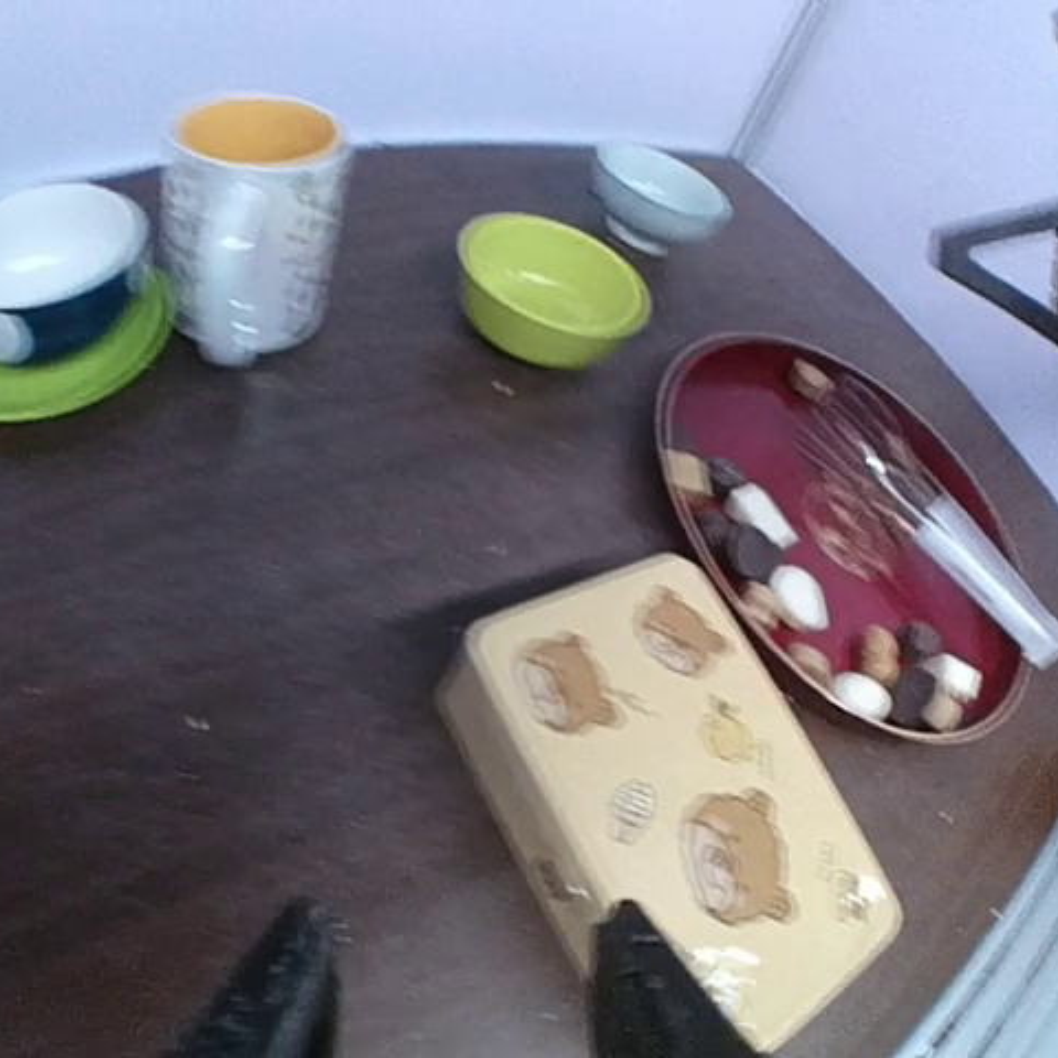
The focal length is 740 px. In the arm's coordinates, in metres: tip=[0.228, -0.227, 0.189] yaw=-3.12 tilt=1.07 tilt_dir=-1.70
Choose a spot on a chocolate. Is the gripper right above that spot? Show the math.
Chocolate: at (750, 552)
Where the gripper would land: (333, 980)
Offset right in the picture ≈ 0.195 m
Offset up in the picture ≈ 0.206 m
Picture right, in the arm's axes = (cos(yaw), sin(yaw)) = (cos(-3.12), sin(-3.12)) = (-1.000, -0.022)
Picture up, in the arm's axes = (-sin(yaw), cos(yaw)) = (0.022, -1.000)
Move = offset right · picture right + offset up · picture up = 0.195 · (-1.000, -0.022) + 0.206 · (0.022, -1.000) = (-0.190, -0.210) m
New position = tip + move = (0.228, -0.227) + (-0.190, -0.210) = (0.038, -0.437) m
Length of the move = √((-0.190)² + (-0.210)²) = 0.283 m
Lined up (within 0.02 m)? 0.283 ≥ 0.02, so no
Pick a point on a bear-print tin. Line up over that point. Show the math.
Bear-print tin: at (646, 770)
Where the gripper would land: (333, 980)
Offset right in the picture ≈ 0.102 m
Offset up in the picture ≈ 0.075 m
Picture right, in the arm's axes = (cos(yaw), sin(yaw)) = (cos(-3.12), sin(-3.12)) = (-1.000, -0.022)
Picture up, in the arm's axes = (-sin(yaw), cos(yaw)) = (0.022, -1.000)
Move = offset right · picture right + offset up · picture up = 0.102 · (-1.000, -0.022) + 0.075 · (0.022, -1.000) = (-0.100, -0.077) m
New position = tip + move = (0.228, -0.227) + (-0.100, -0.077) = (0.128, -0.304) m
Length of the move = √((-0.100)² + (-0.077)²) = 0.126 m
Lined up already (within 0.02 m)? 0.126 ≥ 0.02, so no
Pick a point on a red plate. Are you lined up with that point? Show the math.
Red plate: at (730, 406)
Where the gripper would land: (333, 980)
Offset right in the picture ≈ 0.225 m
Offset up in the picture ≈ 0.339 m
Picture right, in the arm's axes = (cos(yaw), sin(yaw)) = (cos(-3.12), sin(-3.12)) = (-1.000, -0.022)
Picture up, in the arm's axes = (-sin(yaw), cos(yaw)) = (0.022, -1.000)
Move = offset right · picture right + offset up · picture up = 0.225 · (-1.000, -0.022) + 0.339 · (0.022, -1.000) = (-0.218, -0.344) m
New position = tip + move = (0.228, -0.227) + (-0.218, -0.344) = (0.010, -0.571) m
Length of the move = √((-0.218)² + (-0.344)²) = 0.407 m
Lined up (within 0.02 m)? 0.407 ≥ 0.02, so no
